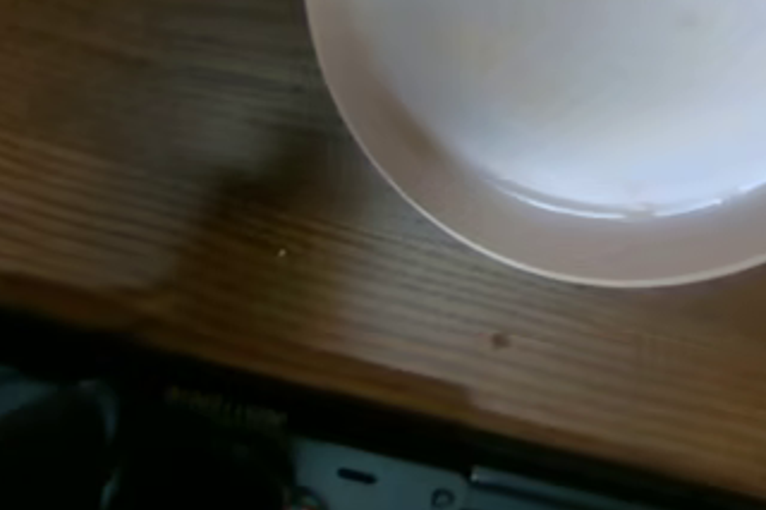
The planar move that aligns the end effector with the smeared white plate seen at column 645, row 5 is 5 centimetres to the right and 1 centimetre up.
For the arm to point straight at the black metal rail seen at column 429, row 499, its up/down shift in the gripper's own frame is 19 centimetres down.
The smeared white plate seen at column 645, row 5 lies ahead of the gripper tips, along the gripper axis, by 14 centimetres.
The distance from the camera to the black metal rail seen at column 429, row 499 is 32 centimetres.
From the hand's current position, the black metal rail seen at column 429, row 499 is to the left.
